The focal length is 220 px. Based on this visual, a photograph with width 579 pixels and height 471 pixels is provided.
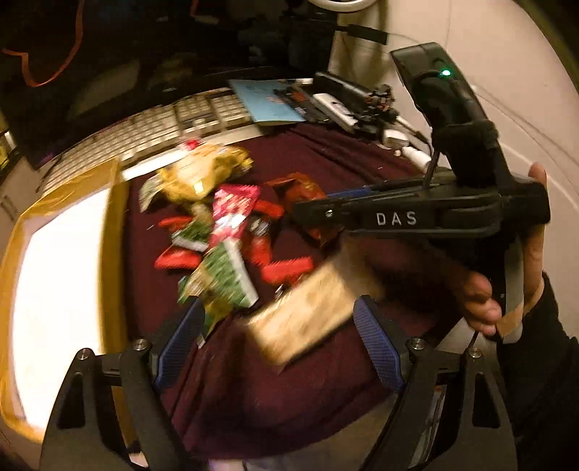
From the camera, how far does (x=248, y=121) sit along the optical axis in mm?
326

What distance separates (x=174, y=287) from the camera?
170 millimetres

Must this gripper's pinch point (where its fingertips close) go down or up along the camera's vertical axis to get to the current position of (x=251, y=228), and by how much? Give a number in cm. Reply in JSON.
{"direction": "up", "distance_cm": 4.3}

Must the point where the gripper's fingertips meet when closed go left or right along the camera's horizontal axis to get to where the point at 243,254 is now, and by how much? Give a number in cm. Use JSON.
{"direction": "left", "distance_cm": 2.9}

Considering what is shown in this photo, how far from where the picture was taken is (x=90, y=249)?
0.609 ft

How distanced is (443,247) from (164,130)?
38.0 centimetres

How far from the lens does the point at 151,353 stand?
0.210 ft

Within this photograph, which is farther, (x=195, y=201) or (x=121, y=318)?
(x=195, y=201)

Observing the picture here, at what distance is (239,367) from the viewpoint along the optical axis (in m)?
0.13

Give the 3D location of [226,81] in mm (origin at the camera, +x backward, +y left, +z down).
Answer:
(-357, 104, -312)

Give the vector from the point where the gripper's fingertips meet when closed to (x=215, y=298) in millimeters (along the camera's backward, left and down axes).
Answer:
(-12, 42, 5)

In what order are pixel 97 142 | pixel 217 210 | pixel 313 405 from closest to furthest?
1. pixel 313 405
2. pixel 217 210
3. pixel 97 142

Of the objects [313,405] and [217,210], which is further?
[217,210]

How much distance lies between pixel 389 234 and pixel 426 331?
118mm

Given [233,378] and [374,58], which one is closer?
[233,378]

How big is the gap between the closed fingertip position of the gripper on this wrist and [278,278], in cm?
3.3

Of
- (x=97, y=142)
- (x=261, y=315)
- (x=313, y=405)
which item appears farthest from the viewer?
(x=97, y=142)

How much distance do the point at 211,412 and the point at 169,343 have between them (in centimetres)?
8.7

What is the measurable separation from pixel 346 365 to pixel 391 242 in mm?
123

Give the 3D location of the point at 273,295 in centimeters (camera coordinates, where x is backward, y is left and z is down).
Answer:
(-16.7, 0.4, 4.4)

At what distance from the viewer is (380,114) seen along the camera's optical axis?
0.943 ft

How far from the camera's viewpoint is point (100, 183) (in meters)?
0.24

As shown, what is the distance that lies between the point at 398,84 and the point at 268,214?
0.35m

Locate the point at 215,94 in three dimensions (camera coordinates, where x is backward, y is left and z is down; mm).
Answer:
(-353, 121, -275)

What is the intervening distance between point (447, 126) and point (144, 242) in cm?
25.5

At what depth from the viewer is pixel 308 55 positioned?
36.4 cm

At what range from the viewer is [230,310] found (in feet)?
0.50
